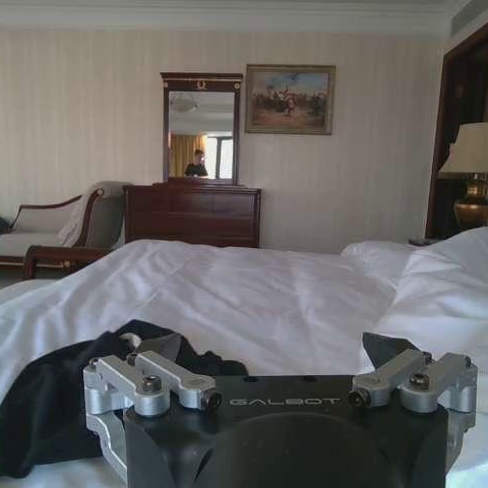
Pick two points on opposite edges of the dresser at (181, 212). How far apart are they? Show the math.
True span ≈ 114.5 cm
Opposite edges: (125, 210), (259, 217)
Span in pixels = √((259 − 125)² + (217 − 210)²) = 134 px
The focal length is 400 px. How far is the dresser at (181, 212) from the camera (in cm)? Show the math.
Distance from the camera = focal length × true span / span in pixels = 400 × 114.5 / 134 = 341.8 cm
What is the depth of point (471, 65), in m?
3.18
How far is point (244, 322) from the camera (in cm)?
87.8
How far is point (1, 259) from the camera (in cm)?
327.5
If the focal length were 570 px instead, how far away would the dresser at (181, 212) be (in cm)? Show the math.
Distance from the camera = focal length × true span / span in pixels = 570 × 114.5 / 134 = 487.1 cm
